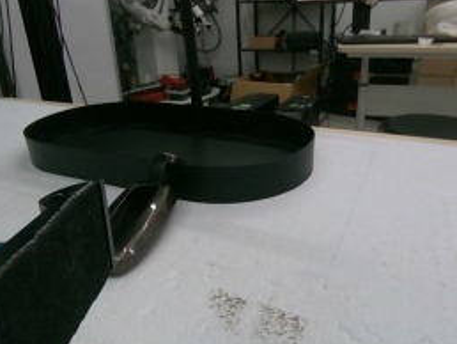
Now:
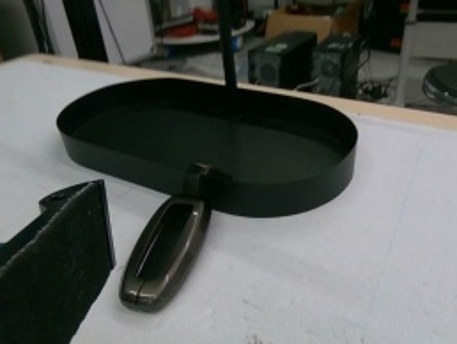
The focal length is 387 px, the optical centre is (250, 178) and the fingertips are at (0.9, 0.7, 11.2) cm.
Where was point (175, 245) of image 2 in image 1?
[138, 218]
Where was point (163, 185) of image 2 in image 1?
[130, 180]
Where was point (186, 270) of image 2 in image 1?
[151, 241]
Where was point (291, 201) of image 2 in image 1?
[253, 188]
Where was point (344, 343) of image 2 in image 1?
[308, 290]
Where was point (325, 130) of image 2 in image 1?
[284, 140]
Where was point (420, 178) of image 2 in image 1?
[374, 171]
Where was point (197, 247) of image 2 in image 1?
[162, 222]
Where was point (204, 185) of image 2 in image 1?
[170, 173]
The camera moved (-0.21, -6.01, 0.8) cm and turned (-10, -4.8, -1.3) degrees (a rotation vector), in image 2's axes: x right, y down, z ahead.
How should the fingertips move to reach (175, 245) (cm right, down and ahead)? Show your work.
Same point in image 1: (138, 218)
Lens distortion: small
Without the rotation = (138, 218) rotated by (10, 4.8, 1.3) degrees = (173, 148)
Disparity in y = 148 - 245 = -97 px
Pixels from centre = 148 - 178 = -30 px
Depth = (focal length * move down - pixels from centre * move ahead) / disparity = (387 * (-6.01) - (-30) * 0.8) / (-97) = (-2325.87 - (-24)) / (-97) = -2301.87 / (-97) = 23.7 cm
Right of the camera = (x - centre x) * depth / focal length = (175 - 250) * 23.7 / 387 = -4.6 cm
Down from the camera = (y - centre y) * depth / focal length = (245 - 178) * 23.7 / 387 = 4.1 cm
From the fingertips = (right, down, depth) - fingertips = (-4.6, 4.1, 23.7) - (0.9, 0.7, 11.2) = (-5.5, 3.4, 12.5) cm
Between the fingers? no
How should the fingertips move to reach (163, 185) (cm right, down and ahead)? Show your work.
Same point in image 1: (130, 180)
Lens distortion: small
Without the rotation = (130, 180) rotated by (10, 4.8, 1.3) degrees = (164, 110)
Disparity in y = 110 - 185 = -75 px
Pixels from centre = 110 - 178 = -68 px
Depth = (focal length * move down - pixels from centre * move ahead) / disparity = (387 * (-6.01) - (-68) * 0.8) / (-75) = (-2325.87 - (-54.4)) / (-75) = -2271.47 / (-75) = 30.3 cm
Right of the camera = (x - centre x) * depth / focal length = (163 - 250) * 30.3 / 387 = -6.8 cm
Down from the camera = (y - centre y) * depth / focal length = (185 - 178) * 30.3 / 387 = 0.5 cm
From the fingertips = (right, down, depth) - fingertips = (-6.8, 0.5, 30.3) - (0.9, 0.7, 11.2) = (-7.7, -0.2, 19.1) cm
Between the fingers? no
